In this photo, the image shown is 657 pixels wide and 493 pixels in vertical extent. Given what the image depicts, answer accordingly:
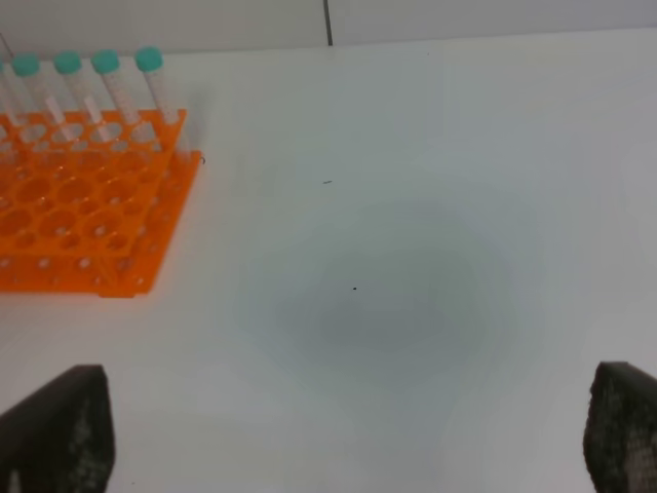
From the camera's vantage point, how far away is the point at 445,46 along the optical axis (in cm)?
67.8

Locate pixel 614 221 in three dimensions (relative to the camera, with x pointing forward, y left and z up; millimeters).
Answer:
(484, -223, 23)

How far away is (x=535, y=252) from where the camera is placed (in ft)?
1.550

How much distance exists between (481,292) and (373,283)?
3.15 inches

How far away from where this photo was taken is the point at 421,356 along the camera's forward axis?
1.387 feet

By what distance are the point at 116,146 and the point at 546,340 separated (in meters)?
0.385

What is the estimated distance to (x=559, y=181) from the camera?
1.705 ft

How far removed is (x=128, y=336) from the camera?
1.516 ft

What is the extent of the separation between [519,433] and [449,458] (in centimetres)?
4.6

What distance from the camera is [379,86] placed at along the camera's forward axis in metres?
0.641

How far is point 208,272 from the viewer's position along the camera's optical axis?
49.5cm

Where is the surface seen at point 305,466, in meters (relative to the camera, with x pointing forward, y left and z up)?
(0.381, 0.013, -0.131)

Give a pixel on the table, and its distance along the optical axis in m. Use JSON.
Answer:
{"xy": [411, 258], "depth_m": 0.482}

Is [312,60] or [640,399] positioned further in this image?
[312,60]

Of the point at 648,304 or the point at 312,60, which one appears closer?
the point at 648,304

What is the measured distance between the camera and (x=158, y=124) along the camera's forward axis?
537mm

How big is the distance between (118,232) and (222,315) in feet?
0.320

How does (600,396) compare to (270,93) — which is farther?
(270,93)
